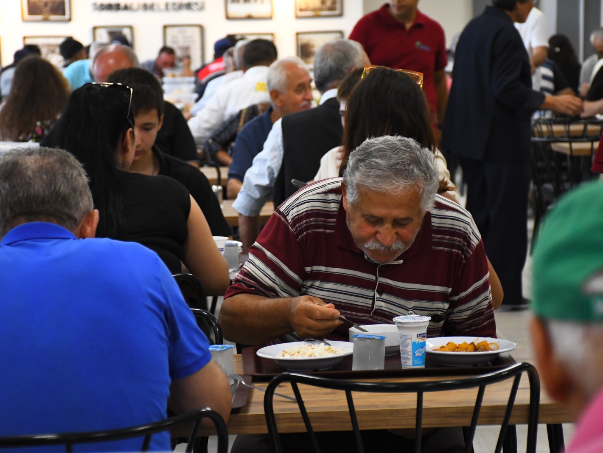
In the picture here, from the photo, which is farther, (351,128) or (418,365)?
(351,128)

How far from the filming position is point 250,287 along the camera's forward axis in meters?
4.29

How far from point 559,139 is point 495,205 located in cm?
195

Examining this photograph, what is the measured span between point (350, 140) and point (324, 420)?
2.04 metres

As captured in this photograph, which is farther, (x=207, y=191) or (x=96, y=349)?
(x=207, y=191)

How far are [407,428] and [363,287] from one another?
2.05 feet

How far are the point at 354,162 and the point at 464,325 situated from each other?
61cm

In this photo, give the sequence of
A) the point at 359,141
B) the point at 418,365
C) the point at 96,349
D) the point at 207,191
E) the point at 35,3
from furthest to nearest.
the point at 35,3, the point at 207,191, the point at 359,141, the point at 418,365, the point at 96,349

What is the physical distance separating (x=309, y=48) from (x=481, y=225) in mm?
17481

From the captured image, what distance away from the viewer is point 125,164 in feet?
17.0

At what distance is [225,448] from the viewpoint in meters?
2.95

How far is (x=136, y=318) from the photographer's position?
112 inches

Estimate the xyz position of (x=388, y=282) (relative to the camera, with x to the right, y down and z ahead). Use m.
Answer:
(0.23, 0.15, 4.21)

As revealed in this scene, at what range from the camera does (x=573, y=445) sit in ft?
4.07

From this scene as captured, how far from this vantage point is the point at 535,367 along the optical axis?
361 cm

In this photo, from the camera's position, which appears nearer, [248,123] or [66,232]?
[66,232]

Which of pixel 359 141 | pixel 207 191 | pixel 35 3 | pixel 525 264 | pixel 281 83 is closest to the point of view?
pixel 359 141

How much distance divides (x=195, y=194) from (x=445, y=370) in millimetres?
3208

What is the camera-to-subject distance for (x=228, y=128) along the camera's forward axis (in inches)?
473

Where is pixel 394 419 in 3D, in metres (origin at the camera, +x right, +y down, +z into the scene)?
(0.19, 0.40, 3.20)

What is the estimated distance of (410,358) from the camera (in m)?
3.70

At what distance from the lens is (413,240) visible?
4178 mm

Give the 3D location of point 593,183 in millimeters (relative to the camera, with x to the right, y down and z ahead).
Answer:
(224, -33, 1199)
